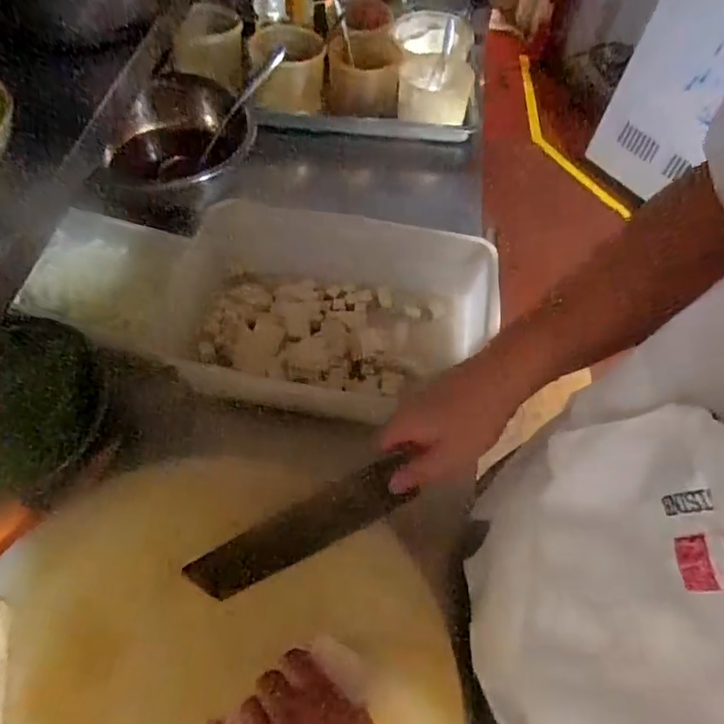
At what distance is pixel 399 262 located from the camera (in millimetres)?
798

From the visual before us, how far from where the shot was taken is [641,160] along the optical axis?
2.276 meters

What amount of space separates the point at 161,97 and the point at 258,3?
10.26 inches

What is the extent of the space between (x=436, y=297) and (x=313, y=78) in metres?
0.453

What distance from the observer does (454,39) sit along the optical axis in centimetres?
111.9

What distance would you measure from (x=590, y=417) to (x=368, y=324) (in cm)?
43.8

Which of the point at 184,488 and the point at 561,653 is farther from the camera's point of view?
the point at 184,488

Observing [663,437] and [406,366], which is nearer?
[663,437]

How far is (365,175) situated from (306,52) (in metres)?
0.244

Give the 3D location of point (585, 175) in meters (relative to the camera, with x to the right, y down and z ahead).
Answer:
(0.914, -0.760, 2.275)

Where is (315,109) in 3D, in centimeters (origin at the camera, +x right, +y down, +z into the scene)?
(-8.4, -45.6, 100.6)

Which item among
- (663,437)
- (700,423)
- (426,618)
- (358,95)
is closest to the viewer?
(700,423)

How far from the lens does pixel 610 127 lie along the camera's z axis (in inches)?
85.30

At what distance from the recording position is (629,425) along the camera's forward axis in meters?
0.314

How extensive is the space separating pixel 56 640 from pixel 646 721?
1.597 ft

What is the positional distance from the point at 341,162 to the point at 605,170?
68.70 inches

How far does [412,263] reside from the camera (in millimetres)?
799

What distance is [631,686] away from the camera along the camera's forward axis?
0.259 m

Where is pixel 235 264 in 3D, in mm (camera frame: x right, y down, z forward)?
(-179, -137, 787)

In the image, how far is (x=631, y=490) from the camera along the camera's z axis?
0.308m

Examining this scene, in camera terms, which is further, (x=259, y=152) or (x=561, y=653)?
(x=259, y=152)

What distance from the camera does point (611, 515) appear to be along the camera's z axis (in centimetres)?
31.7

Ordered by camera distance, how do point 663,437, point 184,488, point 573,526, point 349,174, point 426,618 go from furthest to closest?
1. point 349,174
2. point 184,488
3. point 426,618
4. point 573,526
5. point 663,437
